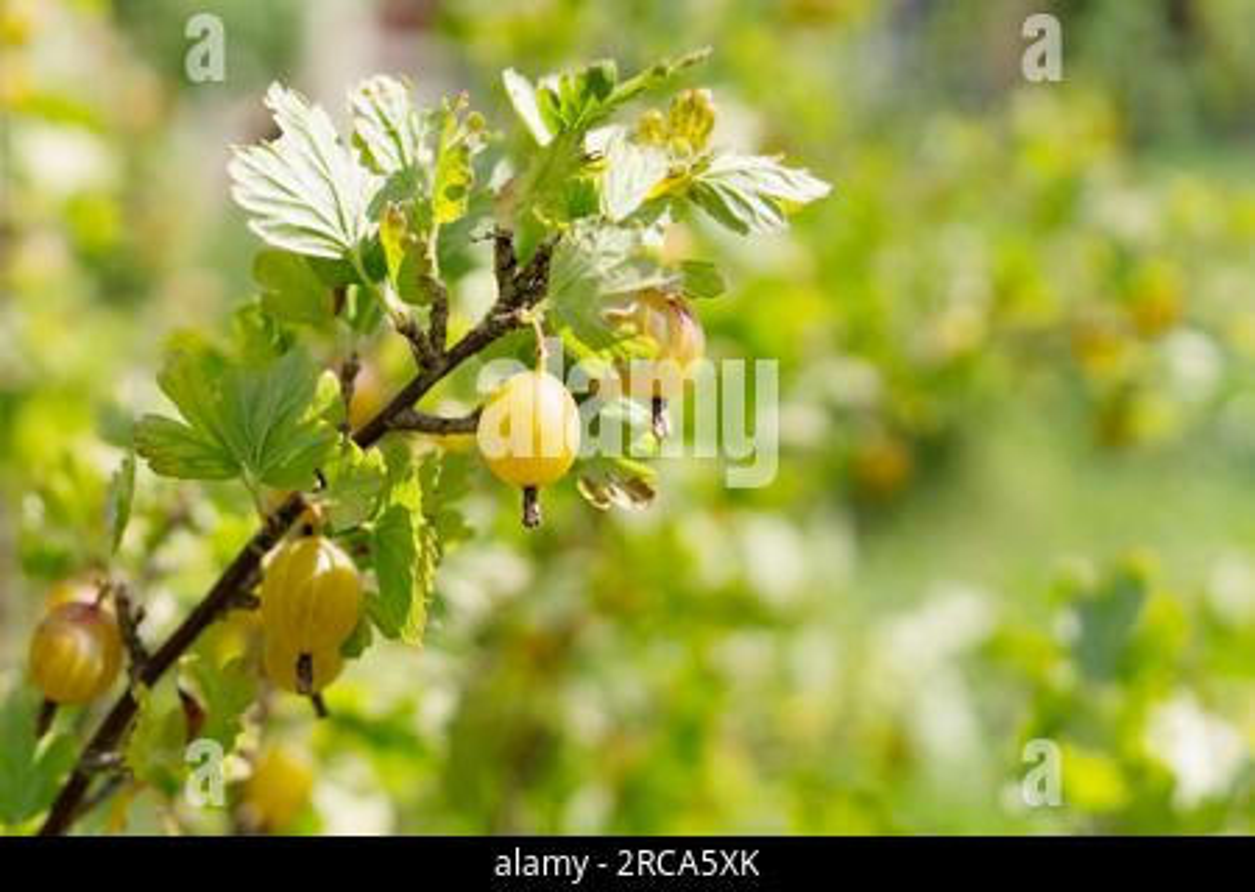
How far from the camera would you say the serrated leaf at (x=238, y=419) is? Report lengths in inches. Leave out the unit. 17.6
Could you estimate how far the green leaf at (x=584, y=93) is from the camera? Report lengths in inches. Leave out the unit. 17.0
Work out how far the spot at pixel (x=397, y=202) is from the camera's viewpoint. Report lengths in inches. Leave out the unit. 17.4
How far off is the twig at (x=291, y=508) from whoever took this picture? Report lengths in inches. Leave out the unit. 17.9
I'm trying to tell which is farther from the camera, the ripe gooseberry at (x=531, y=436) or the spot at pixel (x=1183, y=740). spot at pixel (x=1183, y=740)
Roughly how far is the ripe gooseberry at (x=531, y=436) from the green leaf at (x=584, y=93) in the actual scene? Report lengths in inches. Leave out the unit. 2.2
